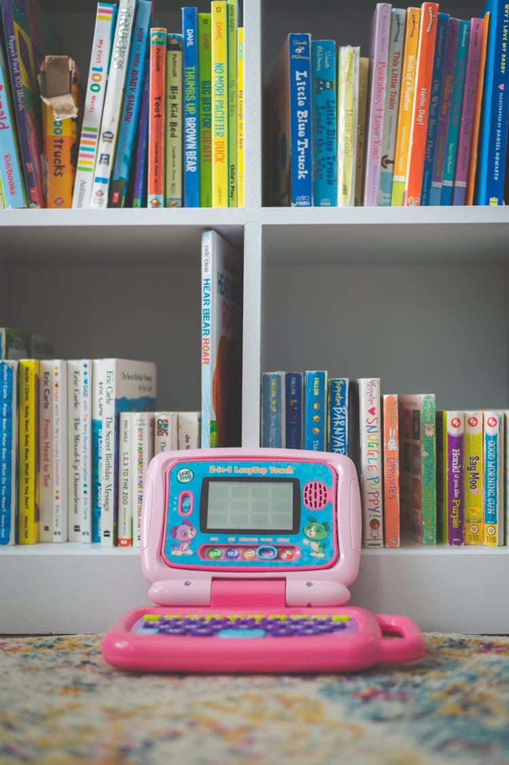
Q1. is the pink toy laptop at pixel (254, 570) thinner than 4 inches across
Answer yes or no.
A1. no

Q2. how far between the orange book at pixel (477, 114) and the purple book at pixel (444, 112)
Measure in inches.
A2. 1.2 inches

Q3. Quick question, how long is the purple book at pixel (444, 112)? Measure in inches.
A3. 7.2 inches

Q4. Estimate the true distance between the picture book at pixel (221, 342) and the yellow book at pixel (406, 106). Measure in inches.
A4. 11.4 inches

